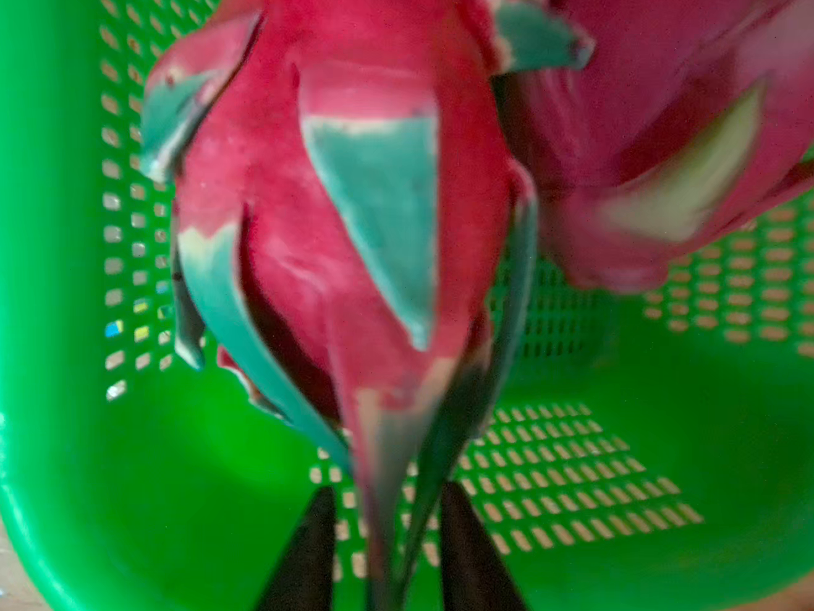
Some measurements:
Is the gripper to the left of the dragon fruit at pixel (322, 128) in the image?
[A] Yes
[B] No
B
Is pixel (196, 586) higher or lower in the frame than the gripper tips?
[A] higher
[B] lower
B
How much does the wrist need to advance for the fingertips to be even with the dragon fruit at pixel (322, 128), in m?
0.019 m
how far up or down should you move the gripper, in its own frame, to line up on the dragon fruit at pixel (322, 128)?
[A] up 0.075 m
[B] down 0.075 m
A
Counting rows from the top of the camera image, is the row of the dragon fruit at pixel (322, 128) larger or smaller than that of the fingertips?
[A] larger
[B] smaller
B
